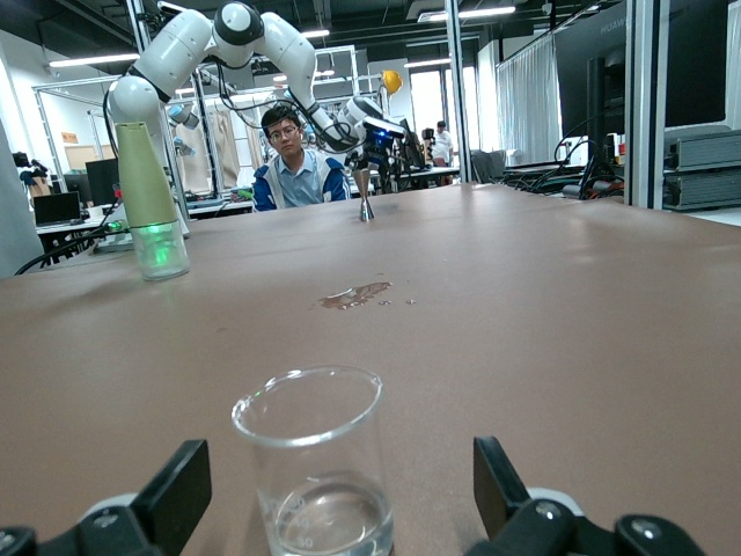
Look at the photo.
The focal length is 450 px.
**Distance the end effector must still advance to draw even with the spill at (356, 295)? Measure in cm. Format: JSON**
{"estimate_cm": 31.6}

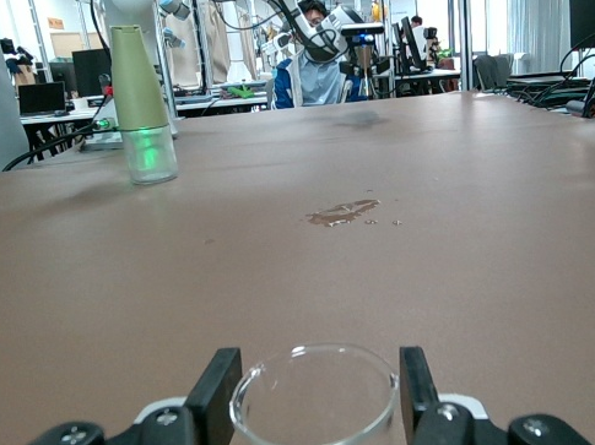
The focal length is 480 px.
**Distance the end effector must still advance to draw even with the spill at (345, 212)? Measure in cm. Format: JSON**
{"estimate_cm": 34.4}

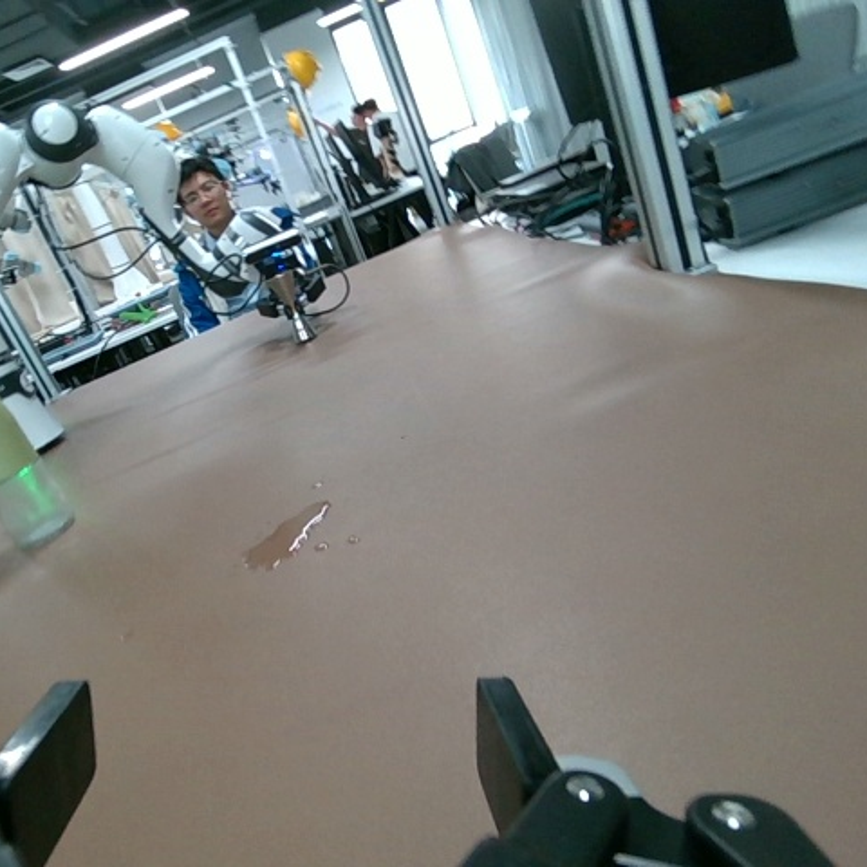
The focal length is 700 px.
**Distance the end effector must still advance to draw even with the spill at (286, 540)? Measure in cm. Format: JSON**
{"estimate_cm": 38.4}

